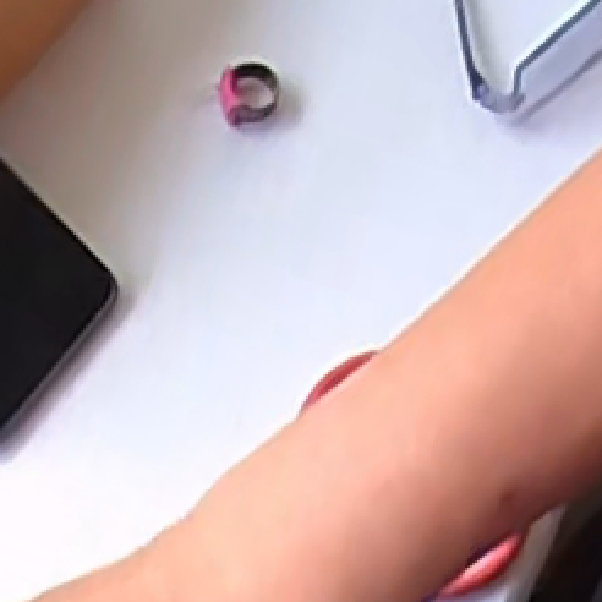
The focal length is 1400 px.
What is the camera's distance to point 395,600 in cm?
30.4

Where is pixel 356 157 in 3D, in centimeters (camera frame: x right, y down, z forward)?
(2.0, -5.3, 51.7)

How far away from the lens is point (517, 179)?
1.683 ft

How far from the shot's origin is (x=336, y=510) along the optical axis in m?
0.305

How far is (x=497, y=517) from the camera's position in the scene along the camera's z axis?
0.316m

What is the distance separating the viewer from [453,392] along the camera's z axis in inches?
12.23

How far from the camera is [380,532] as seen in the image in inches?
11.91

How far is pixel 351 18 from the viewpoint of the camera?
517 millimetres

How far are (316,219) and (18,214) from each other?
0.375ft

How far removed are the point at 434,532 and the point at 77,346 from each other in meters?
0.209

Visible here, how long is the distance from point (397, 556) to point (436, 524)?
0.035ft

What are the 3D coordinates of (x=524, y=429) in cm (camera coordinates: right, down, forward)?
(4.9, 2.8, 31.0)

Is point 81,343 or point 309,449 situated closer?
point 309,449

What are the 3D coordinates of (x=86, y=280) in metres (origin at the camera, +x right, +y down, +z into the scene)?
(-0.072, -0.007, 0.473)

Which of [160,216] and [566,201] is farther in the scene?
[160,216]

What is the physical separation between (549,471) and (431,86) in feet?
0.741

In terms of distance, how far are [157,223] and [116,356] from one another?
4.9 centimetres

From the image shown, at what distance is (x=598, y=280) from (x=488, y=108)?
0.198m

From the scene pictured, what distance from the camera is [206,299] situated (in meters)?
0.502

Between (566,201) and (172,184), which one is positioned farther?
(172,184)

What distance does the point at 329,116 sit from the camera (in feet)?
1.683
